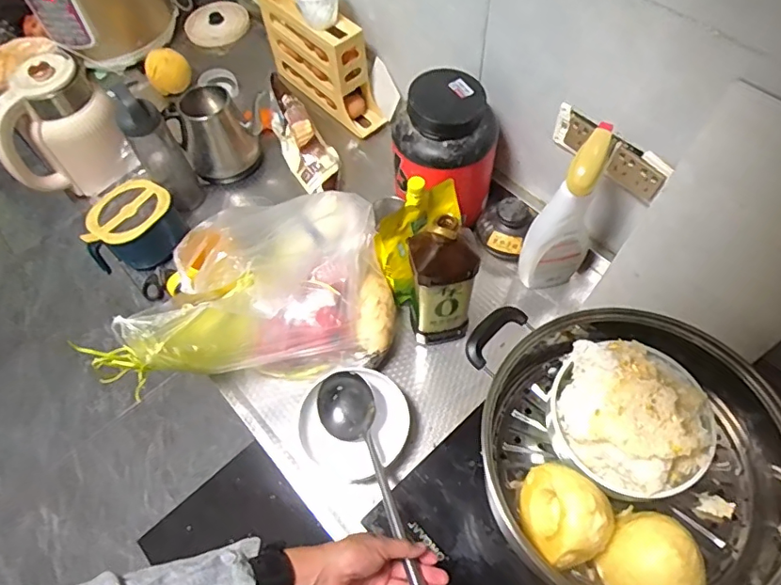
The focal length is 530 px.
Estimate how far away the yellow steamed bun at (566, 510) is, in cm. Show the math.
Edges: (562, 464), (562, 570)
Actual size ~ 10.0 cm
Size in pixels = 570 - 464 = 106 px
Distance from the camera = focal length * actual size / size in pixels = 530 * 10.0 / 106 = 50.0 cm
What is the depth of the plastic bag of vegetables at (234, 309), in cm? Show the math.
Edges: (74, 348), (389, 289)
Actual size ~ 47.5 cm
Size in pixels = sqrt((389 - 74)**2 + (348 - 289)**2) = 320 px
Distance from the camera = focal length * actual size / size in pixels = 530 * 47.5 / 320 = 78.7 cm
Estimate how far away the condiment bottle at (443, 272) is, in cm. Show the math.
Edges: (443, 215), (448, 341)
Actual size ~ 17.0 cm
Size in pixels = sqrt((448 - 443)**2 + (341 - 215)**2) = 126 px
Distance from the camera = focal length * actual size / size in pixels = 530 * 17.0 / 126 = 71.5 cm
